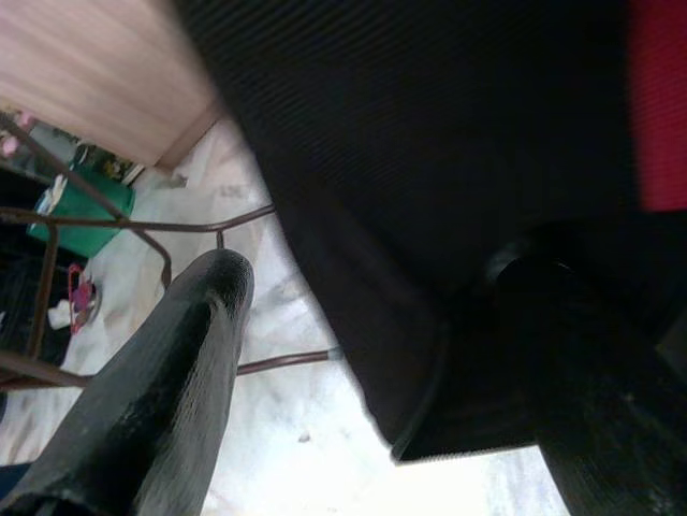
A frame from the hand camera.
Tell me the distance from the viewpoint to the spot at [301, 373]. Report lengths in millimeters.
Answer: It's roughly 934 mm from the lens.
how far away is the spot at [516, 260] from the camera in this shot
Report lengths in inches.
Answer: 3.7 in or so.
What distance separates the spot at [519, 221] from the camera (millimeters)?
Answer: The camera is 92 mm from the spot at [519, 221].
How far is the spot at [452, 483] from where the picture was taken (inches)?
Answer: It's about 27.1 in away.
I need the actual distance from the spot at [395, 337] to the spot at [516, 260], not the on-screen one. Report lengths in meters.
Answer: It's about 0.032 m.
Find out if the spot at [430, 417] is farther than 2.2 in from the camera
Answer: yes
